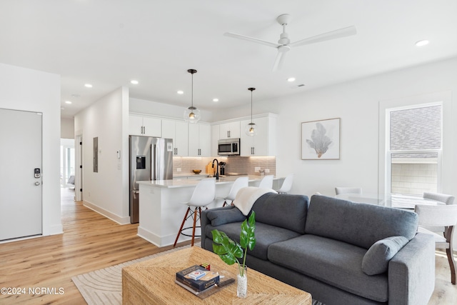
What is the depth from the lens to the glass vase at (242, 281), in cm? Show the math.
Edge pixels: (242, 265), (242, 297)
Real span across the view ~ 19.2 cm
Apparent span = 297 - 265 = 32 px
Focal length ~ 250 px
Depth = focal length * real span / apparent span = 250 * 19.2 / 32 = 150.0 cm
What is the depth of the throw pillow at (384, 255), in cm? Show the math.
Edge pixels: (395, 236), (366, 274)
Real span across the view ~ 33.9 cm
Apparent span = sqrt((395 - 366)**2 + (274 - 236)**2) = 48 px
Depth = focal length * real span / apparent span = 250 * 33.9 / 48 = 176.6 cm
